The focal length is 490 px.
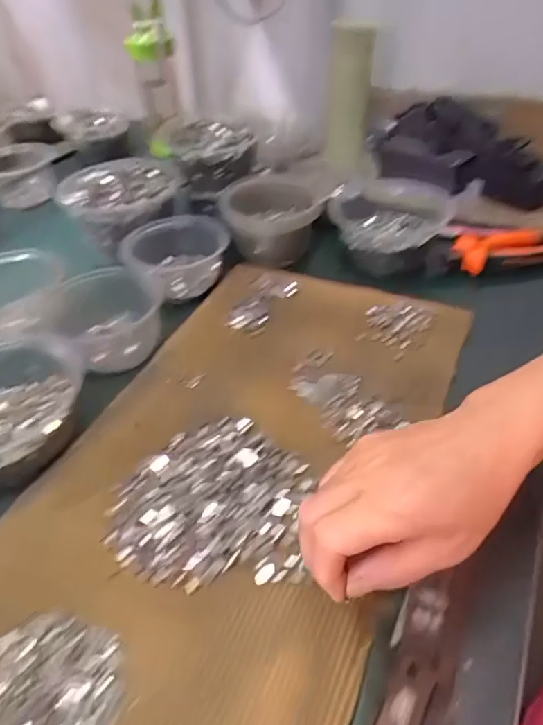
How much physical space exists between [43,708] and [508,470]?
27.4cm

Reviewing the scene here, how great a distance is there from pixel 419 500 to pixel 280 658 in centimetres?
12.3

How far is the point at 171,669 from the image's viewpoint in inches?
10.74

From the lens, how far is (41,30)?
1.031 meters

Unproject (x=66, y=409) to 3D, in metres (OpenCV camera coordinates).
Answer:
(-0.164, 0.038, 0.392)

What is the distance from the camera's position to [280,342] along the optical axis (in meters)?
0.485

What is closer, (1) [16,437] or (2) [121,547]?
(2) [121,547]

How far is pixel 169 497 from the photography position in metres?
0.343

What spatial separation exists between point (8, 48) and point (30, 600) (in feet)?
4.065

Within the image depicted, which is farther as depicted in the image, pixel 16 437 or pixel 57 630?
pixel 16 437

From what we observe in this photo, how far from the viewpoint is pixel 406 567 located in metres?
0.248

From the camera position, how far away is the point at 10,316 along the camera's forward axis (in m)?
0.544

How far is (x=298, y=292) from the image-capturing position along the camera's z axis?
0.525 meters

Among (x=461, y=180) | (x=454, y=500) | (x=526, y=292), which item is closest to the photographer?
(x=454, y=500)

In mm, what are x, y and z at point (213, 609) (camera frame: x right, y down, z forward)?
(-35, 149, 295)

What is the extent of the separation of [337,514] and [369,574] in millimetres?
36

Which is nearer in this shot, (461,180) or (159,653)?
(159,653)

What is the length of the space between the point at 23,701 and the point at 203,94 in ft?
3.940

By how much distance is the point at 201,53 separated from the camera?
3.249 feet

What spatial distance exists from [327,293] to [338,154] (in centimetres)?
68.0

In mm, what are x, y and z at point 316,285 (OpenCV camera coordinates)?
(49, -83, 531)

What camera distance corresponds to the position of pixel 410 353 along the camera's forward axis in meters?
0.453

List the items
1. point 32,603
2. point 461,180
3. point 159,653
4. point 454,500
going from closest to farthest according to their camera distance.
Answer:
point 454,500
point 159,653
point 32,603
point 461,180
